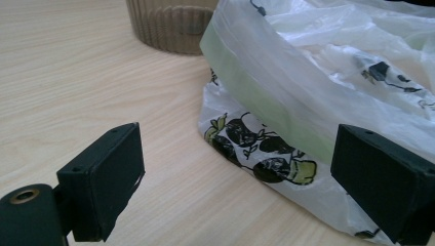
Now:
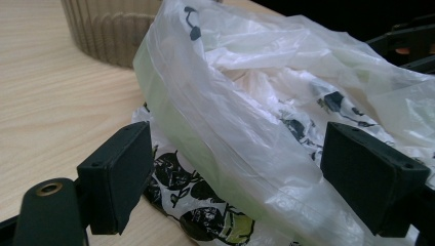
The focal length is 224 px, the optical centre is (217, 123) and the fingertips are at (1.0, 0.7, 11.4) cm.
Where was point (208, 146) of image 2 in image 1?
[281, 102]
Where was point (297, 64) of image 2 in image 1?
[340, 39]
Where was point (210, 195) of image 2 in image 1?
[276, 148]
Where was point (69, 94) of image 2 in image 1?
[144, 78]
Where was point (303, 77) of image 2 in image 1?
[346, 51]
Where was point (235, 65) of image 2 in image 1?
[286, 42]
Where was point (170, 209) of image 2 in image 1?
[245, 161]
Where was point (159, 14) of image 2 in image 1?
[223, 2]
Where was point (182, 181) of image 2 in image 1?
[250, 140]
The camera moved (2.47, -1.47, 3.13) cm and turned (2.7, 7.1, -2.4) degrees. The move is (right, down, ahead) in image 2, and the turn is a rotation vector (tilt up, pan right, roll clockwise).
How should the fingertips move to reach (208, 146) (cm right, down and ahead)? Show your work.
Same point in image 1: (281, 102)
Lens distortion: small
Without the rotation = (281, 102) rotated by (-2.7, -7.1, 2.4) degrees = (252, 115)
Disparity in x = 252 − 208 = 44 px
Pixels from centre = 252 − 217 = 35 px
Depth = (focal length × move right − pixels from centre × move ahead) ÷ disparity = (224 × 2.47 − 35 × 3.13) ÷ 44 = (553.28 − 109.55) ÷ 44 = 443.73 ÷ 44 = 10.1 cm
Right of the camera = (x − centre x) × depth ÷ focal length = (208 − 217) × 10.1 ÷ 224 = -0.4 cm
Down from the camera = (y − centre y) × depth ÷ focal length = (146 − 123) × 10.1 ÷ 224 = 1.0 cm
Offset = (right, down, depth) − fingertips = (-0.4, 1.0, 10.1) − (1.0, 0.7, 11.4) = (-1.4, 0.3, -1.3) cm
Between the fingers? yes
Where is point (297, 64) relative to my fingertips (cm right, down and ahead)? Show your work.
Same point in image 1: (340, 39)
Lens distortion: small, but the shift is too small to rely on once the turn is undone
Estimated depth ≈ 23.1 cm
Right of the camera = (x − centre x) × depth ÷ focal length = (297 − 217) × 23.1 ÷ 224 = 8.2 cm
Down from the camera = (y − centre y) × depth ÷ focal length = (64 − 123) × 23.1 ÷ 224 = -6.1 cm
Offset = (right, down, depth) − fingertips = (8.2, -6.1, 23.1) − (1.0, 0.7, 11.4) = (7.2, -6.8, 11.7) cm
Between the fingers? no
